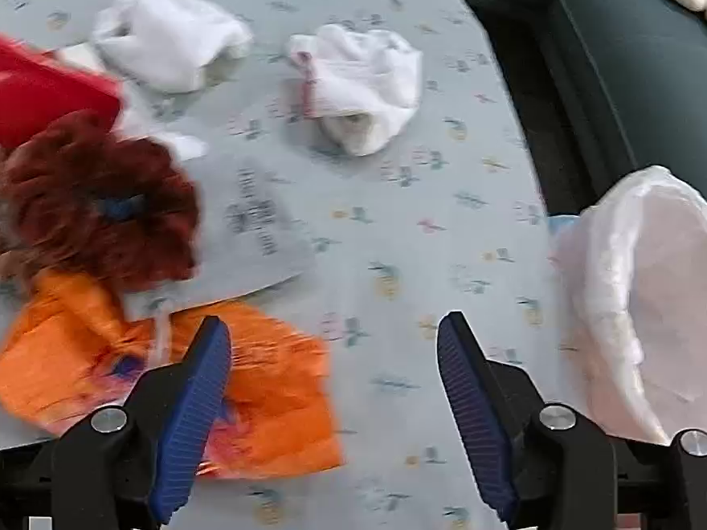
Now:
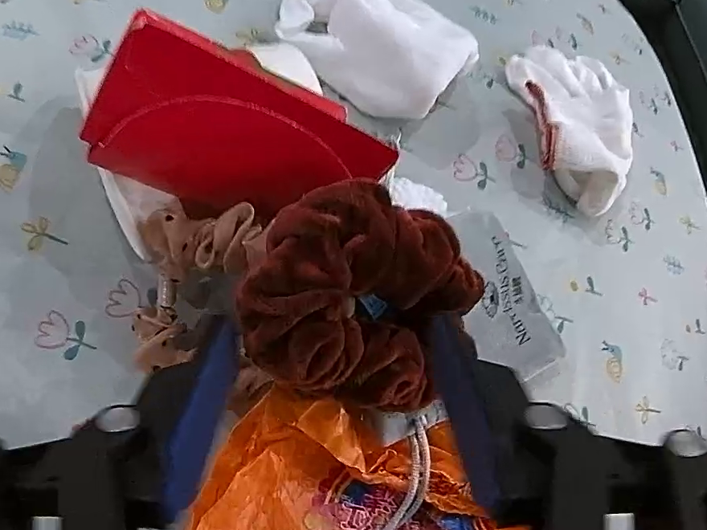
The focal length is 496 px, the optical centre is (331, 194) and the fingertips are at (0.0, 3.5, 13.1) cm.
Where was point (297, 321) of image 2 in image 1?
[28, 199]
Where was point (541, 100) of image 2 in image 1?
[309, 65]
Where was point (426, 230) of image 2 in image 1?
[130, 144]
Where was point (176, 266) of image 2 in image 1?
out of view
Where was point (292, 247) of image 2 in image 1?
[29, 154]
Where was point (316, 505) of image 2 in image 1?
[88, 373]
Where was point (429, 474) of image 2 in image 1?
[168, 347]
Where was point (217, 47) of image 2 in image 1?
[10, 44]
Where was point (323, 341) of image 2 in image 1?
[45, 213]
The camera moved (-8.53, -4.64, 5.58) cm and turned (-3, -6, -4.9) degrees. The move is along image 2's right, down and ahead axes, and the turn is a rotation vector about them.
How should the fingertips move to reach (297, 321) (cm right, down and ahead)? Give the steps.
Same point in image 1: (28, 199)
Lens distortion: too large to triangulate
Estimated depth ≈ 11.6 cm
Right of the camera = (x − centre x) × depth ÷ focal length = (297 − 331) × 11.6 ÷ 496 = -0.8 cm
Down from the camera = (y − centre y) × depth ÷ focal length = (321 − 194) × 11.6 ÷ 496 = 3.0 cm
From the fingertips = (right, down, depth) − fingertips = (-0.8, 3.0, 11.6) − (0.0, 3.5, 13.1) = (-0.8, -0.5, -1.5) cm
Between the fingers? yes
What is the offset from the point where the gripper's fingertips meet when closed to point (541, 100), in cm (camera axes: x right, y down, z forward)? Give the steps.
Same point in image 1: (309, 65)
Lens distortion: too large to triangulate
Estimated depth ≈ 24.2 cm
Right of the camera ≈ 11.1 cm
Down from the camera ≈ -5.0 cm
From the fingertips = (right, down, depth) − fingertips = (11.1, -5.0, 24.2) − (0.0, 3.5, 13.1) = (11.1, -8.5, 11.1) cm
Between the fingers? no
